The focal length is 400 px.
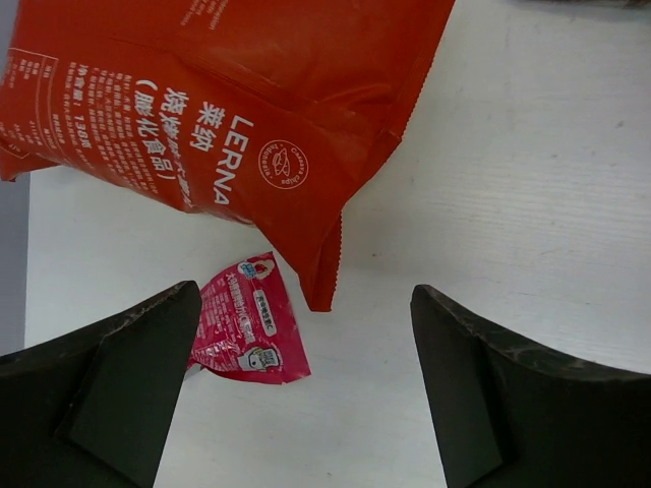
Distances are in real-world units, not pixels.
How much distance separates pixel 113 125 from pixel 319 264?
130mm

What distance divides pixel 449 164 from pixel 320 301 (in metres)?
0.114

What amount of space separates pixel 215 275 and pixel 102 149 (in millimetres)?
116

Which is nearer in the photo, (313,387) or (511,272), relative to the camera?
(511,272)

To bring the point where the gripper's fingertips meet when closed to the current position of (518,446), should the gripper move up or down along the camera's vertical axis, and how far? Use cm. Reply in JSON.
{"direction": "down", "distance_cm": 1.8}

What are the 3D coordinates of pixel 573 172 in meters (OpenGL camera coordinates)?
(0.144, 0.043, -0.224)

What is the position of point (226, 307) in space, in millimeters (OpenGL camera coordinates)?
(-62, -41, -273)

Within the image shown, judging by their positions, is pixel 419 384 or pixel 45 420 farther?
pixel 419 384

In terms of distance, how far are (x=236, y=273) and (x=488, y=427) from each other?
0.221 meters

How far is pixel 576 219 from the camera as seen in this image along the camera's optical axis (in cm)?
22.4

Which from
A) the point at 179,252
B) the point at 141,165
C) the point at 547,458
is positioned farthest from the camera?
the point at 179,252

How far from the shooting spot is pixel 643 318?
21.7cm

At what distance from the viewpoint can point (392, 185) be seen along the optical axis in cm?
25.4

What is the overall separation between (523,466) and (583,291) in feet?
0.636

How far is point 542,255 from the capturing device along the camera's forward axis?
0.756 ft

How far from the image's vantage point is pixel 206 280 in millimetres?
298

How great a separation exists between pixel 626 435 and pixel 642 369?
22.6 centimetres

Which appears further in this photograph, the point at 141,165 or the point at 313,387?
the point at 313,387

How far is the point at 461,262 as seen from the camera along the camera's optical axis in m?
0.244

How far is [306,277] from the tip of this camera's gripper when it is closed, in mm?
68

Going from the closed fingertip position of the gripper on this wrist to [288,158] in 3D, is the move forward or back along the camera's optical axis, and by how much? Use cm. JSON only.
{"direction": "forward", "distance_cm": 5.5}

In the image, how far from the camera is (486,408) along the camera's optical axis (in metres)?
0.081

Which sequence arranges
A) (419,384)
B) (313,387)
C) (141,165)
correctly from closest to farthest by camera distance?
(141,165) < (419,384) < (313,387)

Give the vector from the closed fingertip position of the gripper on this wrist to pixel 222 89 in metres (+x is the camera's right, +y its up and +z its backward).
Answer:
(-0.041, 0.094, -0.045)

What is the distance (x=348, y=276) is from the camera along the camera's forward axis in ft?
0.872

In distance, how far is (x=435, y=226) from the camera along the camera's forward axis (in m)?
0.247

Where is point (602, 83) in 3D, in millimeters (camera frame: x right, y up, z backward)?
(157, 90, -217)
